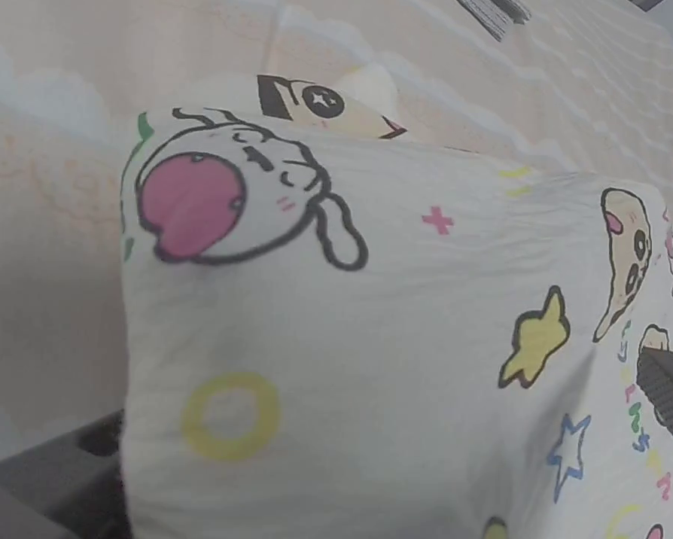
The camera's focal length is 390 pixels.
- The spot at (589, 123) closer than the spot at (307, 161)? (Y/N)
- N
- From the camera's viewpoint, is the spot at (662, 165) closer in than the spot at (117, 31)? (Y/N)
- N
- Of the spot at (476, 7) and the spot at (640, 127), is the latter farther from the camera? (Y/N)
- Y
